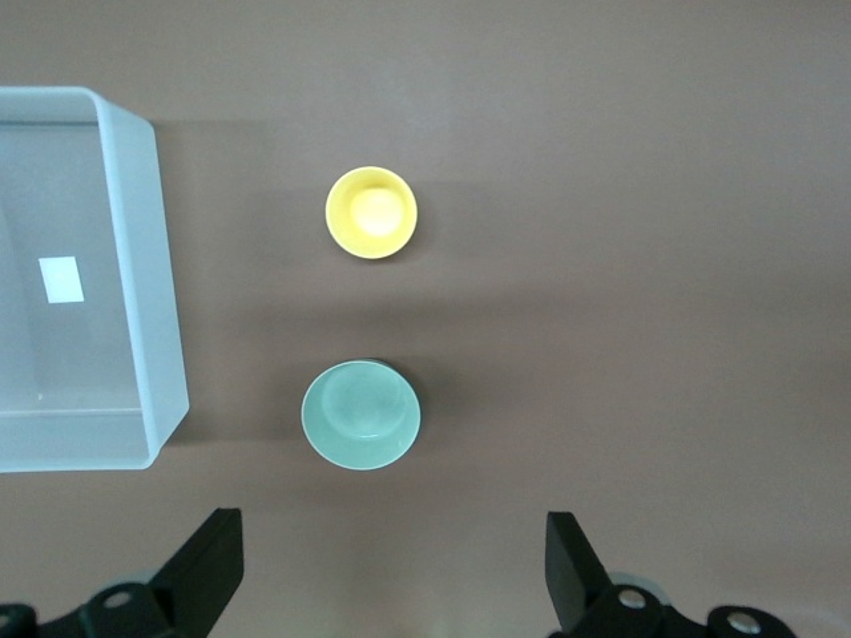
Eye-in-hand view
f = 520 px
- For reaching the yellow cup, does the bowl at (359, 406) go up or down in the picture? Format: JSON
- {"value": "up"}
- Quick check: is the bowl at (359, 406) more than 2 inches wide? Format: JSON
- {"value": true}
